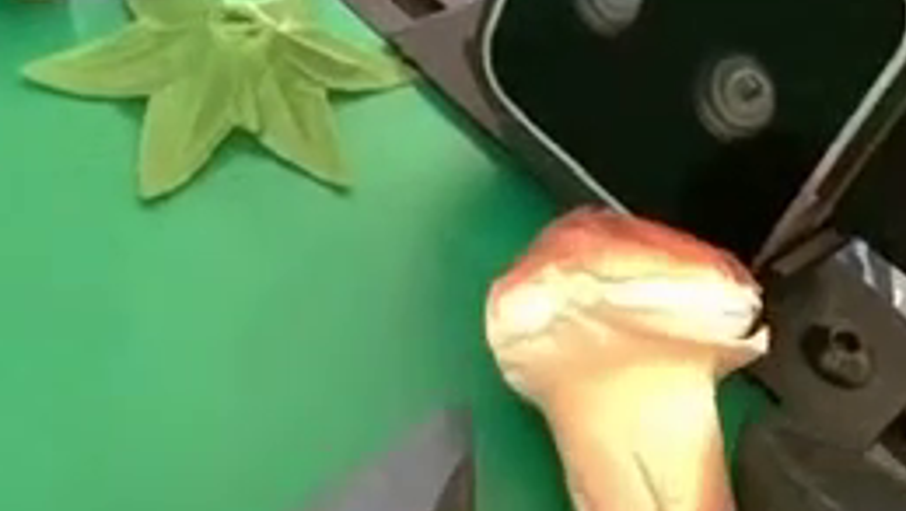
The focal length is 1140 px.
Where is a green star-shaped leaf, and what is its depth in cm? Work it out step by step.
Position in the image: (232, 64)
Edge pixels: (62, 91), (411, 72)
Size in the image = sqrt((411 - 62)^2 + (91 - 72)^2) = 350 px
Physical size ≈ 4.3 cm
Distance = focal length * physical size / size in the image = 1140 * 4.3 / 350 = 14.0 cm
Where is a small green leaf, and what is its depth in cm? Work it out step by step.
Position in the image: (117, 68)
Edge pixels: (58, 90), (204, 39)
Size in the image = sqrt((204 - 58)^2 + (90 - 39)^2) = 155 px
Physical size ≈ 1.8 cm
Distance = focal length * physical size / size in the image = 1140 * 1.8 / 155 = 13.2 cm
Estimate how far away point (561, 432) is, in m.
0.110
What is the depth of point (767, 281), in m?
0.130
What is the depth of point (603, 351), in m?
0.106
